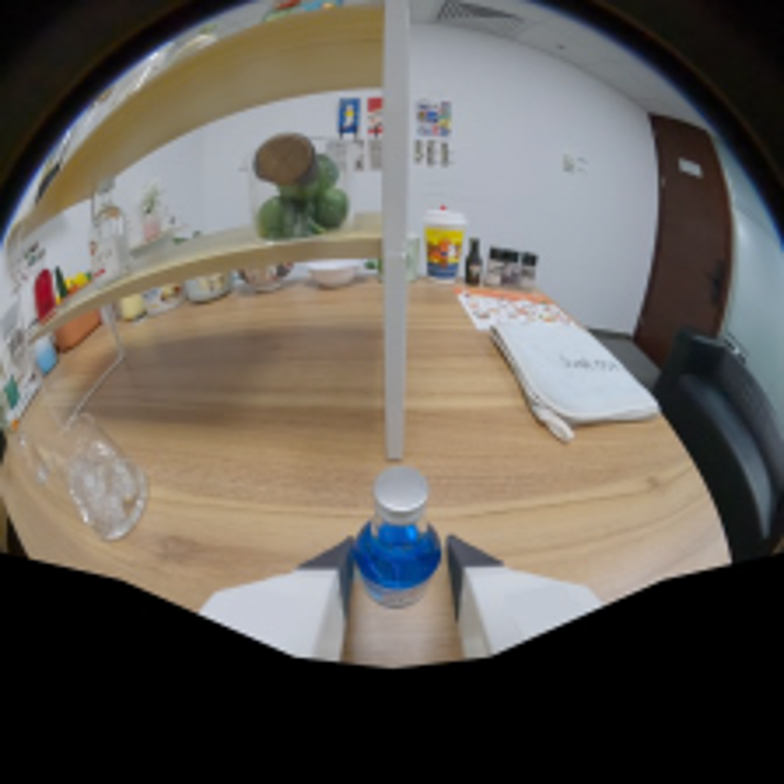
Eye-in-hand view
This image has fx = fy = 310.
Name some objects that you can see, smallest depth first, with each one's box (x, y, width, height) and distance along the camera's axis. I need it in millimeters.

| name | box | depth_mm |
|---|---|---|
| glass jar with cork lid | [248, 133, 106, 109] | 131 |
| wooden shelf | [28, 214, 354, 126] | 133 |
| white cloth bag | [490, 322, 168, 119] | 294 |
| yellow paper cup | [424, 206, 42, 78] | 510 |
| white bowl | [308, 259, 52, 28] | 534 |
| spice jar | [483, 248, 21, 39] | 553 |
| spice jar | [500, 252, 22, 35] | 557 |
| small dark bottle | [466, 238, 17, 49] | 559 |

